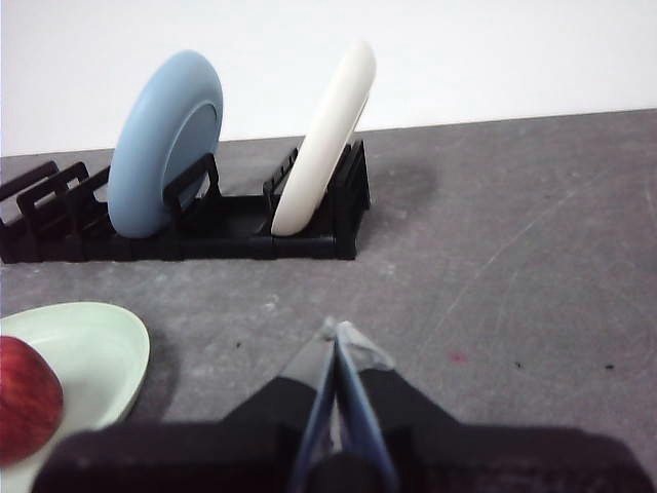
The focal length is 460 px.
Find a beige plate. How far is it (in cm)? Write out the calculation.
Location: (323, 134)
Edges: (283, 235), (369, 45)
Apparent span = √((369 − 283)² + (235 − 45)²) = 209 px
Real span ≈ 17.5 cm
Distance from the camera = focal length × real span ÷ apparent span = 460 × 17.5 ÷ 209 = 38.5 cm
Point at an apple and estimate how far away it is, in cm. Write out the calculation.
Location: (26, 411)
Edges: (31, 348), (31, 454)
Apparent span = 454 − 348 = 106 px
Real span ≈ 6.2 cm
Distance from the camera = focal length × real span ÷ apparent span = 460 × 6.2 ÷ 106 = 26.9 cm
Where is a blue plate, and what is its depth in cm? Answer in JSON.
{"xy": [163, 145], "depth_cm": 40.2}
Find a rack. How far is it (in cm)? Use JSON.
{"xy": [237, 231], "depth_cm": 50.3}
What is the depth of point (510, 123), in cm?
70.2
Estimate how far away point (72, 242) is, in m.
0.50
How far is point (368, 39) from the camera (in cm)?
71.2
